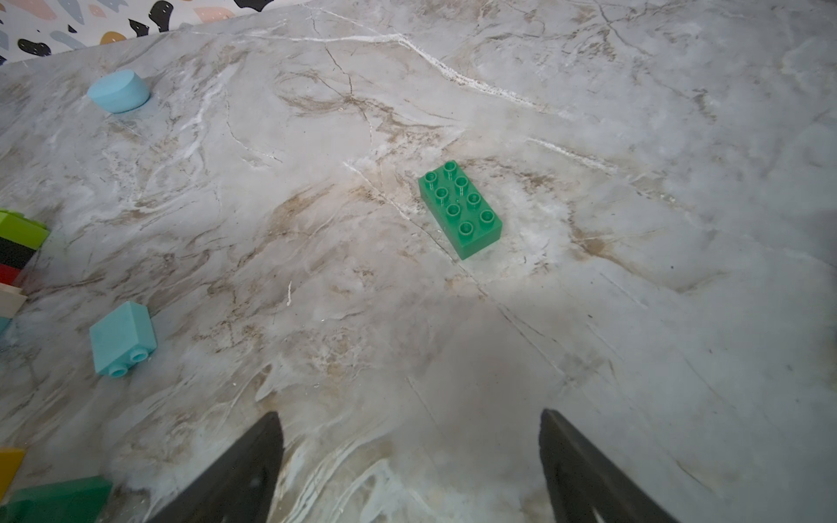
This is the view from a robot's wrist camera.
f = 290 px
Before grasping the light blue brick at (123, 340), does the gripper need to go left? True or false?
True.

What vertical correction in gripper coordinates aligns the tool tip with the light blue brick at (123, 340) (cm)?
down: 5.2

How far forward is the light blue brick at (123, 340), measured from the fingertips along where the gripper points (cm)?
9.7

